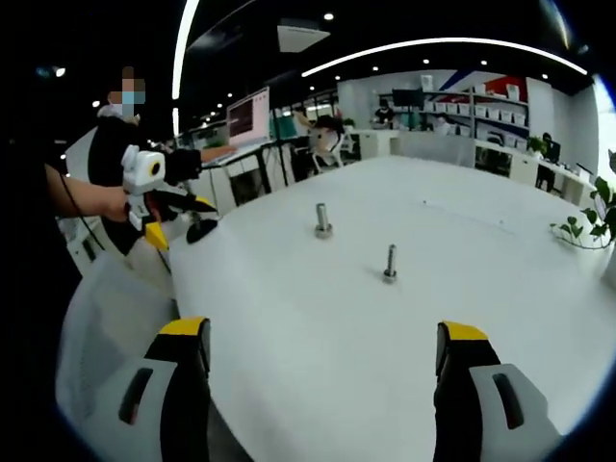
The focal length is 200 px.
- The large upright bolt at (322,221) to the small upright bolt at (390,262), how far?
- About 17.0 cm
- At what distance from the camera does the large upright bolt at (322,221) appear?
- About 39.8 cm
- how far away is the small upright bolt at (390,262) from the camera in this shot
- About 26.7 cm
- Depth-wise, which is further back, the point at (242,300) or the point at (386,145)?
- The point at (386,145)
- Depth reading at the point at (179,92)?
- About 289.8 cm
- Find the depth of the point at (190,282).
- About 33.6 cm
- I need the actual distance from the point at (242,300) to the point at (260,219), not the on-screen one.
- About 28.6 cm
